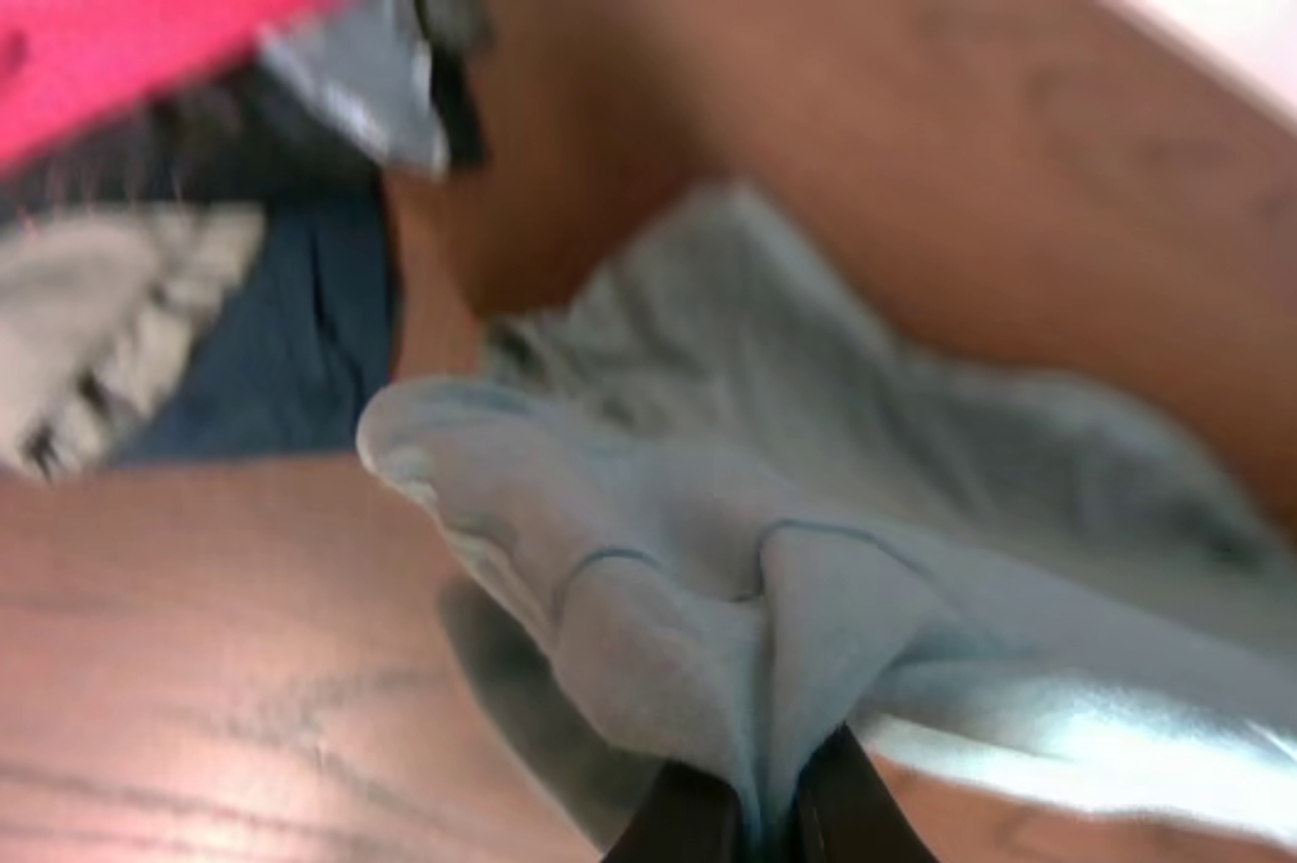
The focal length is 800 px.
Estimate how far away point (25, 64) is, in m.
0.243
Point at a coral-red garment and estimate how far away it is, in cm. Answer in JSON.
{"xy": [77, 57], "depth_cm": 25.0}
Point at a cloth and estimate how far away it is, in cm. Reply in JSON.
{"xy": [104, 285], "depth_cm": 26.8}
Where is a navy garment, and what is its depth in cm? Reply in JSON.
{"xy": [288, 371], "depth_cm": 31.5}
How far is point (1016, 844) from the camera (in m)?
0.491
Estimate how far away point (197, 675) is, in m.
0.327
